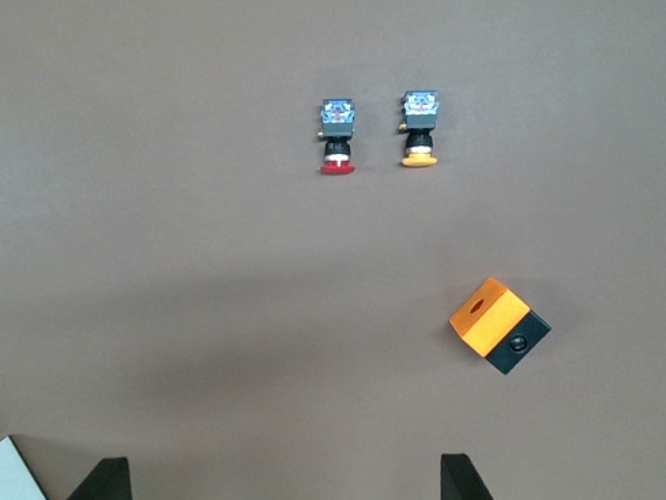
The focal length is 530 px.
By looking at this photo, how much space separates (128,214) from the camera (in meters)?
0.625

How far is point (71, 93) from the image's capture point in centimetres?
60.8

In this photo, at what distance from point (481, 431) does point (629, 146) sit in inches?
14.77

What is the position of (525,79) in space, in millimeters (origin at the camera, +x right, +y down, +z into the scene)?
(212, -187, 592)

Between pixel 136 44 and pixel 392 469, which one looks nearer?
pixel 136 44

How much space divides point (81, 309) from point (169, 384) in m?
0.144

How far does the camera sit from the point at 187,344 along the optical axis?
644 millimetres

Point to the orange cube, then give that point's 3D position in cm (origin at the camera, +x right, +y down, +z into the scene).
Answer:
(499,326), at (17.4, 8.0, 55.5)

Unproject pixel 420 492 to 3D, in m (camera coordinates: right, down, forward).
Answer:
(0.112, 0.311, 0.663)

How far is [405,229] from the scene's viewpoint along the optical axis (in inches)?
24.36

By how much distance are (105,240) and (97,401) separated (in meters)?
0.209

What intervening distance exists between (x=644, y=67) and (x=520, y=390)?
15.37 inches

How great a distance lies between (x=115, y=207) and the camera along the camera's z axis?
0.624 m

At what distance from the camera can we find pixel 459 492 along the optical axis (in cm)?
12.7

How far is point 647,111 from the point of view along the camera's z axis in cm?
59.3

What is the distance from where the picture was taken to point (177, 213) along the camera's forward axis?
62.3cm

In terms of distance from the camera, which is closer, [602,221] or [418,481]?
[602,221]
